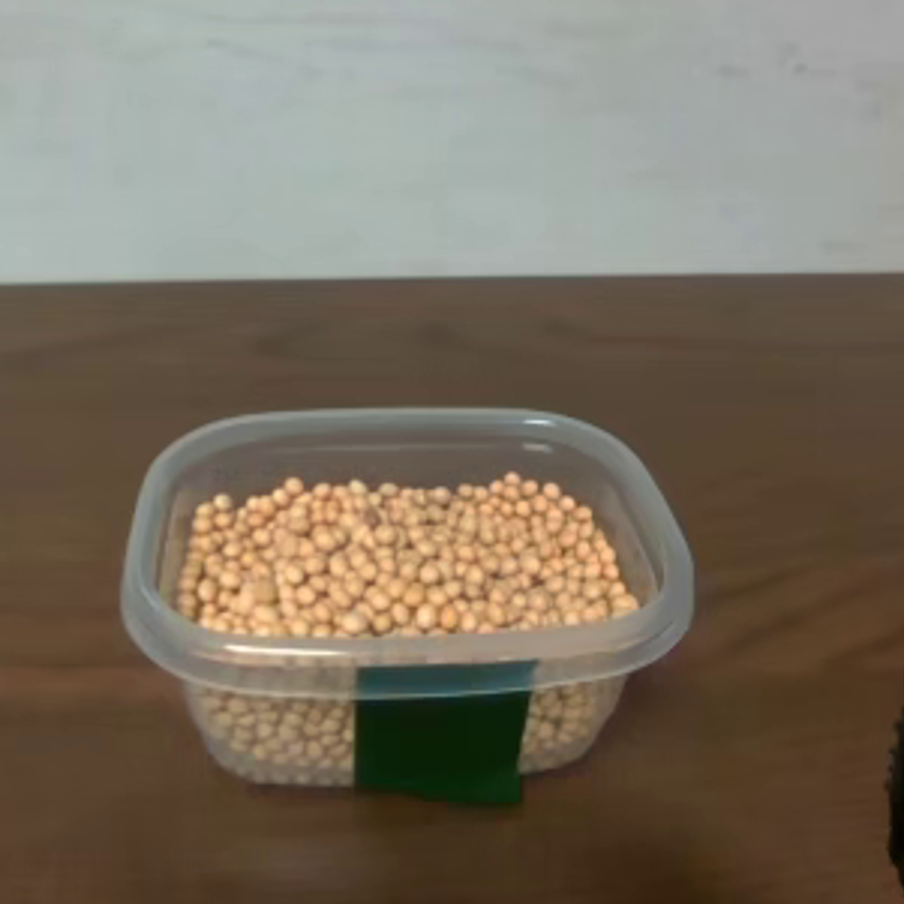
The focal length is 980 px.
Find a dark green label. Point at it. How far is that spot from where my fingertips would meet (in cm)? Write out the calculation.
Where the fingertips would meet: at (388, 782), depth ≈ 9.5 cm
Dark green label: at (436, 746), depth ≈ 27.4 cm
Ahead = object depth − fingertip depth = 27.4 − 9.5 = 17.9 cm
Right of the fingertips ≈ 1.3 cm
Down from the fingertips ≈ 5.6 cm
Total distance = √(ahead² + right² + down²) = √(17.9² + 1.3² + 5.6²) = 18.8 cm
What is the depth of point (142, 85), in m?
0.547
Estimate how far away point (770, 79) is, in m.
0.586
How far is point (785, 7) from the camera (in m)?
0.565
